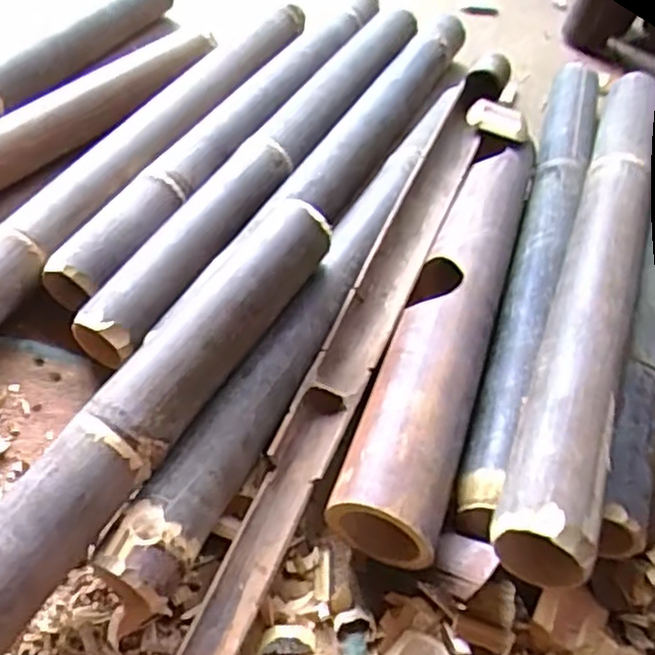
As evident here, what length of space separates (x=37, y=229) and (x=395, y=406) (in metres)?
0.352

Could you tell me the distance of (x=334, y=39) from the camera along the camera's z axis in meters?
0.866

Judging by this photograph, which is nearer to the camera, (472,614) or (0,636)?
(0,636)

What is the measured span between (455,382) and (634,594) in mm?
189

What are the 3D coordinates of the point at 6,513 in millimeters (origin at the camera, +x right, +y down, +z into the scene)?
(-193, 112, 411)

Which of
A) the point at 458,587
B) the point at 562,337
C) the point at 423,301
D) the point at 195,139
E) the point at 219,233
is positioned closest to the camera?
the point at 458,587

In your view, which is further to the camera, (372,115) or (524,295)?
(372,115)

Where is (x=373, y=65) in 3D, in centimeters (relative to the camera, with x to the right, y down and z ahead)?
(5.5, -31.8, 82.8)

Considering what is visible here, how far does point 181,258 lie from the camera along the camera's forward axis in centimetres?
61.7

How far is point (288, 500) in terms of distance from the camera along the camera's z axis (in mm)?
495

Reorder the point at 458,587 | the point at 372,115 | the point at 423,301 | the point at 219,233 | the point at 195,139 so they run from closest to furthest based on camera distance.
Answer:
the point at 458,587
the point at 423,301
the point at 219,233
the point at 195,139
the point at 372,115

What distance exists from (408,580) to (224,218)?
0.361m

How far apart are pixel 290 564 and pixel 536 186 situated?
1.531 ft

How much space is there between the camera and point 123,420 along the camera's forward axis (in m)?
0.449

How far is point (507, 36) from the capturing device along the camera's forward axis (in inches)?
40.23

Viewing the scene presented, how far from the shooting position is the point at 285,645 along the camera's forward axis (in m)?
0.453

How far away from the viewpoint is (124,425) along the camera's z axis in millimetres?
448

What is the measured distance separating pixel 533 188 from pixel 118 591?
0.551 metres

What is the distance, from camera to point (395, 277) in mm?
617

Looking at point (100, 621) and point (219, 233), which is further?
point (219, 233)

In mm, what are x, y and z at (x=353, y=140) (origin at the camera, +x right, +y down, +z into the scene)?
(29, -203, 739)

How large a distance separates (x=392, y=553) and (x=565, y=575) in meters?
0.119

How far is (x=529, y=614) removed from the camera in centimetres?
46.5
